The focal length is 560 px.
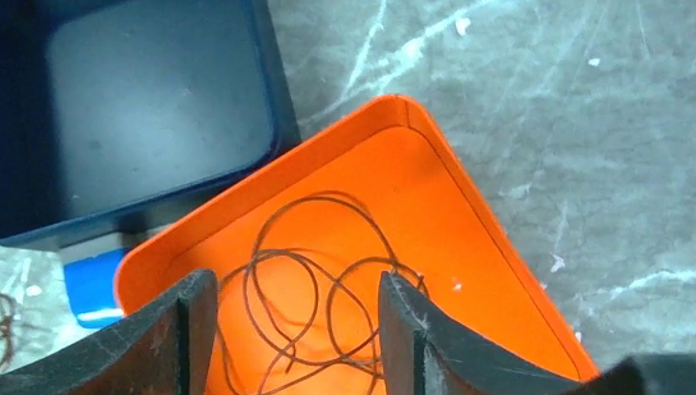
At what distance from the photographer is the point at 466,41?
333 mm

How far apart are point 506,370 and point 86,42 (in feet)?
1.233

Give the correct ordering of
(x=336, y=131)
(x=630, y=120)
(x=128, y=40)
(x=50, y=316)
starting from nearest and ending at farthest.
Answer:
(x=336, y=131)
(x=630, y=120)
(x=50, y=316)
(x=128, y=40)

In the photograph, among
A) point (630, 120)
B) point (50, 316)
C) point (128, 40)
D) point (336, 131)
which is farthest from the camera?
point (128, 40)

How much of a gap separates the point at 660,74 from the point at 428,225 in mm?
151

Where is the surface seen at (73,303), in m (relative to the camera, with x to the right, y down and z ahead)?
(-0.163, 0.063, 0.317)

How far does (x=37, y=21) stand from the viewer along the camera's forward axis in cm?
37.7

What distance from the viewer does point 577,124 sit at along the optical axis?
316 mm

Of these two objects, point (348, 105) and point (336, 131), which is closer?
point (336, 131)

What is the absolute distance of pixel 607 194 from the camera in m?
0.307

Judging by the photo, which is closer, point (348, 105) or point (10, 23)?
point (348, 105)

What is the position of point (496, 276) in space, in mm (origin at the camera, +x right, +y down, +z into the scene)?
(80, 43, 305)

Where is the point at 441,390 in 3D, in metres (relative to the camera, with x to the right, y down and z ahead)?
(0.012, 0.026, 0.074)

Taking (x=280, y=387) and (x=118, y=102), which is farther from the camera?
(x=118, y=102)

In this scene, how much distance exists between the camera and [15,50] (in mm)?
367

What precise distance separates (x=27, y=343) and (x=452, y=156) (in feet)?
0.944

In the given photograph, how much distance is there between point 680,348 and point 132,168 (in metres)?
0.328

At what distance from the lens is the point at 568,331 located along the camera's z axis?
24.4 cm

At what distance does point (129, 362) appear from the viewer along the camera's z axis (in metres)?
0.082

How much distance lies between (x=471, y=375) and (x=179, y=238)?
9.81 inches

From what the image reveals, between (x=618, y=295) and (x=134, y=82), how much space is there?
0.316m

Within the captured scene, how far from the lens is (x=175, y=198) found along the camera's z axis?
0.937 feet

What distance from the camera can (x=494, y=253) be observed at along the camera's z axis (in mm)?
307
